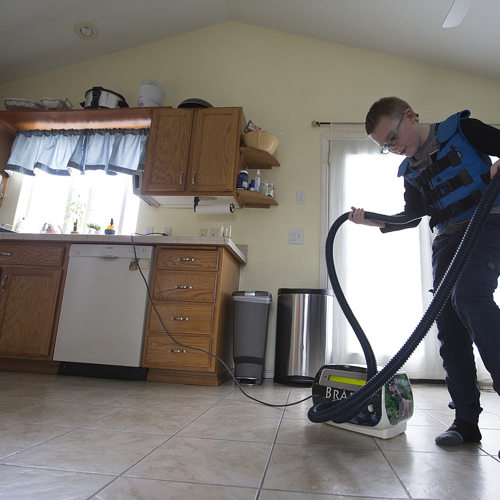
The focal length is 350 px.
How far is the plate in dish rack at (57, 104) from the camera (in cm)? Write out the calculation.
Edge pixels: (40, 103), (71, 104)
Actual size ≈ 26.5 cm
Size in pixels = √((71 - 40)² + (104 - 103)²) = 31 px
Depth = focal length · actual size / size in pixels = 350 · 26.5 / 31 = 299.2 cm
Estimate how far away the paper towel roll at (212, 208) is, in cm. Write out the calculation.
Edge pixels: (193, 209), (236, 208)
Actual size ≈ 33.4 cm
Size in pixels = √((236 - 193)² + (209 - 208)²) = 43 px
Depth = focal length · actual size / size in pixels = 350 · 33.4 / 43 = 271.9 cm
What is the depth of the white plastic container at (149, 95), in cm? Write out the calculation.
Edge pixels: (137, 96), (165, 96)
Actual size ≈ 23.1 cm
Size in pixels = 165 - 137 = 28 px
Depth = focal length · actual size / size in pixels = 350 · 23.1 / 28 = 288.8 cm
